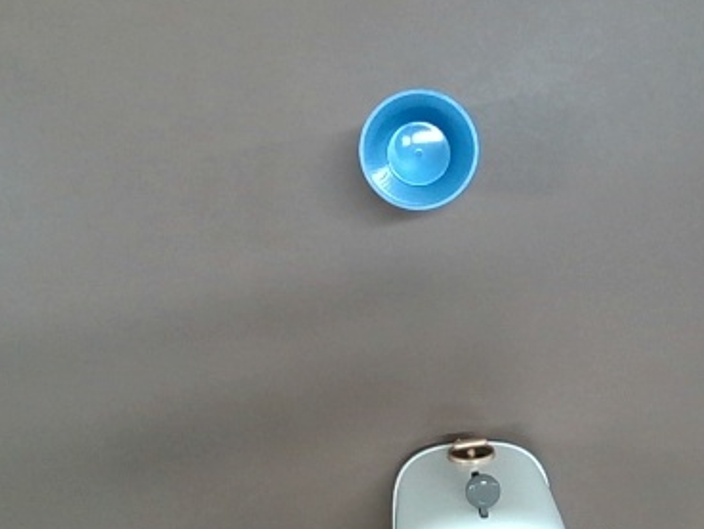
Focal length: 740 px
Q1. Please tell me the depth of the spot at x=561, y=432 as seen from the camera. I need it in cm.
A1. Its depth is about 63.3cm.

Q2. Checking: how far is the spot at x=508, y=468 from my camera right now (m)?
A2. Approximately 0.577m.

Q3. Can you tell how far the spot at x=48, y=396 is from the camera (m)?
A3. It's 0.675m away.

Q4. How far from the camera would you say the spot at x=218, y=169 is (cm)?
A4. Around 63.2cm.

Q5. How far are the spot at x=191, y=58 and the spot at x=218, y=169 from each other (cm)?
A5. Close to 9.2cm.

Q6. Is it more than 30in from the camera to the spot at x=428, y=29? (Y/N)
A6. N.

